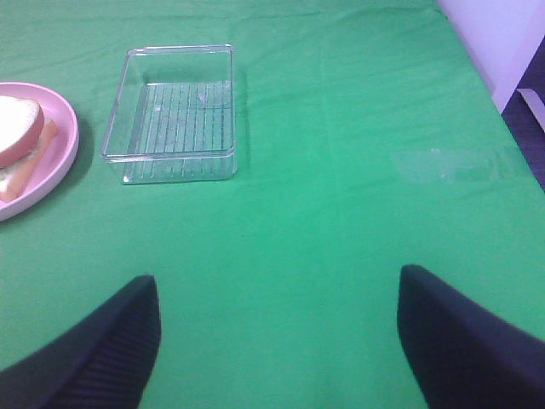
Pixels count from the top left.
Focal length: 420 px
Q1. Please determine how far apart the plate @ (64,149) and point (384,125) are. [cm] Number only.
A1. 37.1

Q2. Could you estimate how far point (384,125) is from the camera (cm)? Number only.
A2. 51.5

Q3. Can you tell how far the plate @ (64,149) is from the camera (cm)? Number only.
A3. 47.9

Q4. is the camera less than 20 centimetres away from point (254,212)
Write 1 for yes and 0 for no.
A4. 0

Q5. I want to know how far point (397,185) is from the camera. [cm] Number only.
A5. 45.6

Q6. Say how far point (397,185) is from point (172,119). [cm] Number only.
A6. 27.5

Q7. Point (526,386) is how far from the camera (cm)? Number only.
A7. 6.5

